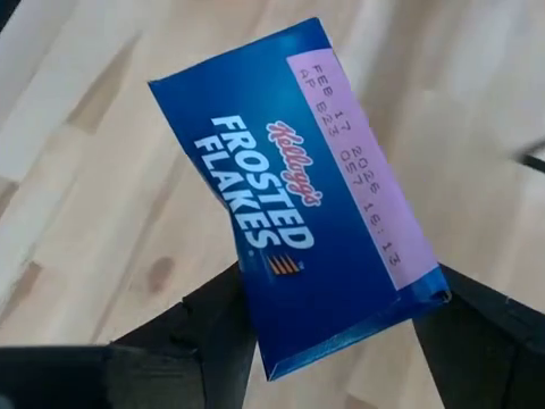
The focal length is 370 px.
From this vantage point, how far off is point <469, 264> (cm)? 33.0 cm
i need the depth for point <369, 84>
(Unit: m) 0.363 m
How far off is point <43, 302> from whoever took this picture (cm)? 34.5 cm
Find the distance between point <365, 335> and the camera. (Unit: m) 0.074 m
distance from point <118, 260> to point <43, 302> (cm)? 7.4 cm
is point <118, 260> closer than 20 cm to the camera no
